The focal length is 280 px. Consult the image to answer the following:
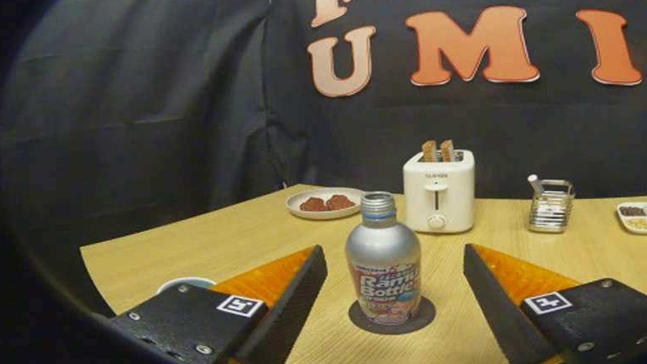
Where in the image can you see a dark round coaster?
(391, 328)

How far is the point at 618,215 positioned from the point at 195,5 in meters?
1.510

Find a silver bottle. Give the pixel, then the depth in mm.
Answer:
(383, 259), 219 mm

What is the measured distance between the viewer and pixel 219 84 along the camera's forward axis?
96.3cm

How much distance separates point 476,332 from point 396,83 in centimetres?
83.5

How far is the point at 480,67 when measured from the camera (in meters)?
0.638

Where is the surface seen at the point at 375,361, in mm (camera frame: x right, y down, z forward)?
(36, 206, 215)

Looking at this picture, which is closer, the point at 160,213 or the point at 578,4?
the point at 578,4

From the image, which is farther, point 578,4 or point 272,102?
point 272,102

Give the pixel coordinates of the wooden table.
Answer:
(631,261)

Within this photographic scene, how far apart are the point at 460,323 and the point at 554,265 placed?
0.624ft

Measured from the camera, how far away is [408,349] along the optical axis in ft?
0.728

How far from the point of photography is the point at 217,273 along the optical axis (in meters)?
0.425

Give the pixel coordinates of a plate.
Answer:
(324, 203)

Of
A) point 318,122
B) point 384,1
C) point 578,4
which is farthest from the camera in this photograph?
point 318,122

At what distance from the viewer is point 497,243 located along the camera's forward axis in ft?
1.292

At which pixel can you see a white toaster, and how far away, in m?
(439, 190), 0.457 m

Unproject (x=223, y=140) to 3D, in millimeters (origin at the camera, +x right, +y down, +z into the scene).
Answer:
(-394, -168, 1006)

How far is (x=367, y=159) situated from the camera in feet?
3.257

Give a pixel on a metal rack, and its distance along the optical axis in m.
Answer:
(550, 206), 0.352 m

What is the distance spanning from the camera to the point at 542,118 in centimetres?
57.0

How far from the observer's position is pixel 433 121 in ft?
2.591

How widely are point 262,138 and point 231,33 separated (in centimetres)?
53.5
